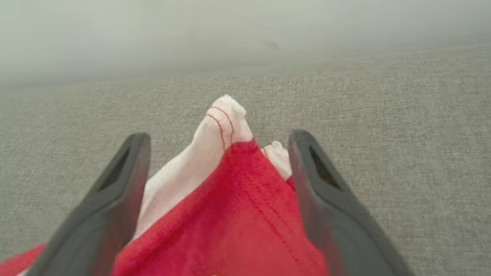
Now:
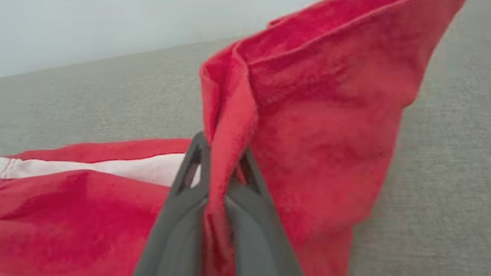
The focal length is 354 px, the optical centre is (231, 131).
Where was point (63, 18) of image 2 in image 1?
[0, 4]
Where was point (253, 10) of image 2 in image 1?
out of view
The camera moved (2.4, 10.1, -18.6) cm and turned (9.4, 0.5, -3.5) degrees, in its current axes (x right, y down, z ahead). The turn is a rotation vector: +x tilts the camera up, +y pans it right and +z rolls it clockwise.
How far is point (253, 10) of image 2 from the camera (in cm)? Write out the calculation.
Match in image 1: out of view, so can't triangulate
Depth ≈ 53.3 cm
